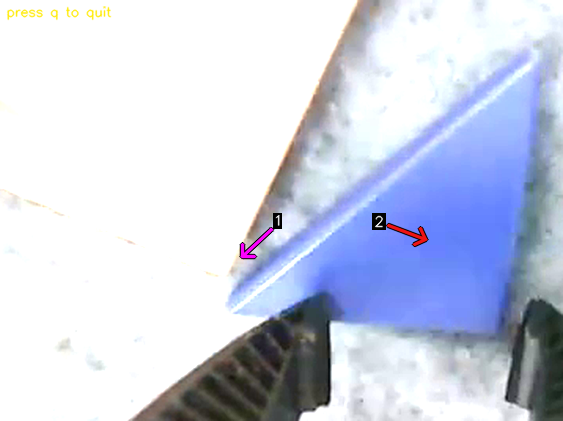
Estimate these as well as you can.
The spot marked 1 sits 127 millimeters from the camera.
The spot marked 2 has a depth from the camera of 111 millimeters.
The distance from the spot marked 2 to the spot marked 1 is 34 millimeters.
